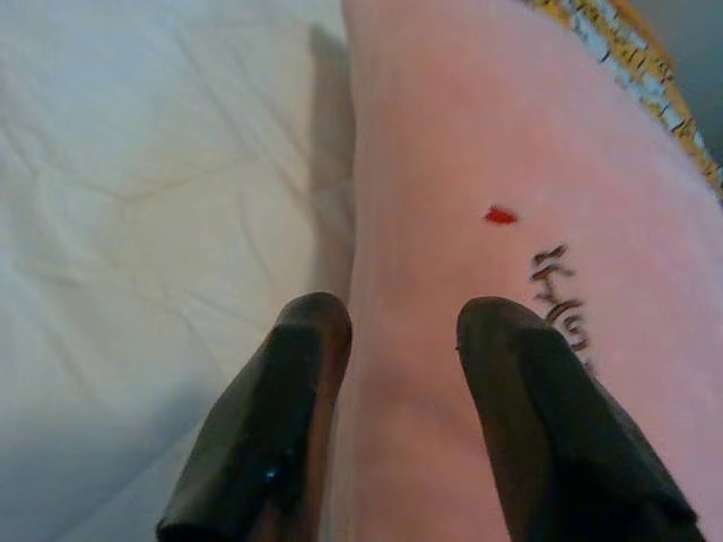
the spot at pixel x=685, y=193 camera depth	22.8 cm.
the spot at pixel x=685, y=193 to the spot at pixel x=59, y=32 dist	30.9 cm.
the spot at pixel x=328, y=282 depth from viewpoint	24.4 cm.
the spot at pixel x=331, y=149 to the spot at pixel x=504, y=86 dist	11.1 cm.
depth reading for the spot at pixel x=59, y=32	21.5 cm.
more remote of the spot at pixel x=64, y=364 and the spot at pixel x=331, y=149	The spot at pixel x=331, y=149.
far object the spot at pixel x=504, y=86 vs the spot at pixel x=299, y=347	The spot at pixel x=504, y=86.
